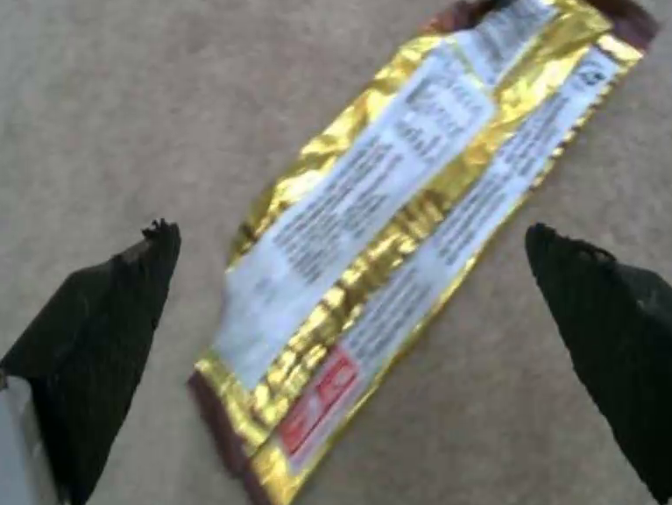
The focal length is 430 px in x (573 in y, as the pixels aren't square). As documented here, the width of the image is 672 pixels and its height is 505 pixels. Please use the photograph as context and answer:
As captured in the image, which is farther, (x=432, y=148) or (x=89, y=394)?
(x=432, y=148)

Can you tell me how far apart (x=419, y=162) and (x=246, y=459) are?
0.11 meters

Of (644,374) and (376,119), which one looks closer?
(644,374)

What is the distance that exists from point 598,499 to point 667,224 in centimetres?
8.0

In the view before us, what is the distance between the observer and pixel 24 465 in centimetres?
5.8

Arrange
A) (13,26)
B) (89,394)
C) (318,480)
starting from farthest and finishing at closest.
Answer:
(13,26), (318,480), (89,394)

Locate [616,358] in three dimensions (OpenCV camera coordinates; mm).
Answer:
(59, 17, 92)

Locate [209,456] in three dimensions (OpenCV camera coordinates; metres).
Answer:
(-0.045, 0.054, 0.150)

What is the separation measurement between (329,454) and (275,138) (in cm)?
9.5

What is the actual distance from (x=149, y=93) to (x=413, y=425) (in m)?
0.15

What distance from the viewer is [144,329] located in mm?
99

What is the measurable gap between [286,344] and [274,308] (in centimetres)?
1.1

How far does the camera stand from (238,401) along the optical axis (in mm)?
152

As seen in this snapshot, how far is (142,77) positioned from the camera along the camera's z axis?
0.611ft

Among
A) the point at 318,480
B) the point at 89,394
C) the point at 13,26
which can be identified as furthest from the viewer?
the point at 13,26

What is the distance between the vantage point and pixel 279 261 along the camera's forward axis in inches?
6.45

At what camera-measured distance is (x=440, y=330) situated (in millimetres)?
160

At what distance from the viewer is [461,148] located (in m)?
0.18

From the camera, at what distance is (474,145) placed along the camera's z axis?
178 mm

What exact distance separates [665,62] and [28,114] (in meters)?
0.28

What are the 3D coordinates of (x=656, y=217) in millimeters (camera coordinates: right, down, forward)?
(119, -10, 161)

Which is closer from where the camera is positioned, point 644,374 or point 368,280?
point 644,374

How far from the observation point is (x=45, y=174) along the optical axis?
174 mm
